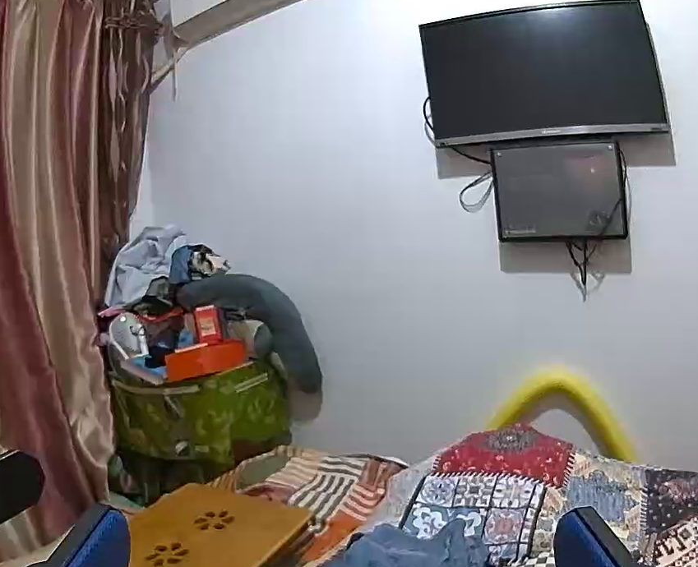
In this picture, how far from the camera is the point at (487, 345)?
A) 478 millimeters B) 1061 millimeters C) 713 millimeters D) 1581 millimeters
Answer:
D
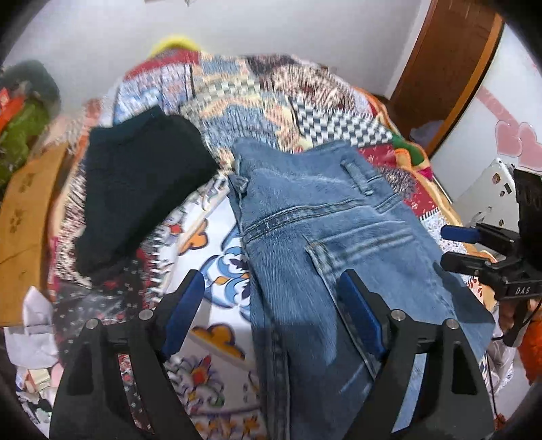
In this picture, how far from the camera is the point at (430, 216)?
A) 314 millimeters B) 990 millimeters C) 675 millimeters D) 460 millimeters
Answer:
A
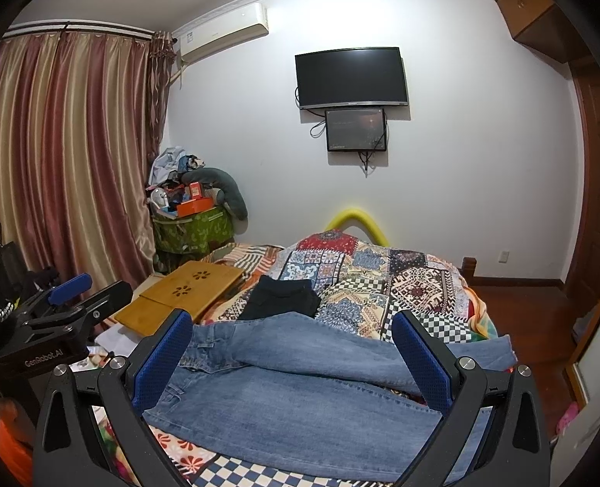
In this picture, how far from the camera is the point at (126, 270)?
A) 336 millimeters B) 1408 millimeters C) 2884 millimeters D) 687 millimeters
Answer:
B
